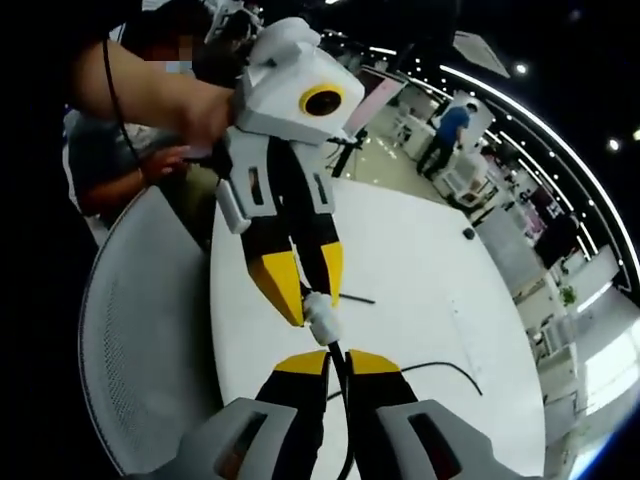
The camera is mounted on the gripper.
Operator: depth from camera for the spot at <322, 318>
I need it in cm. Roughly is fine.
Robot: 12
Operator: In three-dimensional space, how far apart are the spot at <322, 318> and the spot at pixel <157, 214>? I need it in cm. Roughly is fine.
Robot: 28
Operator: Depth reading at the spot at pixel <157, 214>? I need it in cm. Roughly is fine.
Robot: 22
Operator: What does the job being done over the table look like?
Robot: Handling a cable with two grippers
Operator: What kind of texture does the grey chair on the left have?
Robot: A fine mesh of tiny holes
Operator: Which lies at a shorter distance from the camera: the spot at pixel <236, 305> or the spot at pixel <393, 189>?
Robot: spot at pixel <236, 305>
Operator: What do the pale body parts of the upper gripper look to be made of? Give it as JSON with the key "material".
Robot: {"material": "plastic"}
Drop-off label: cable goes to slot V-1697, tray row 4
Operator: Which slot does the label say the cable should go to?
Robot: V-1697
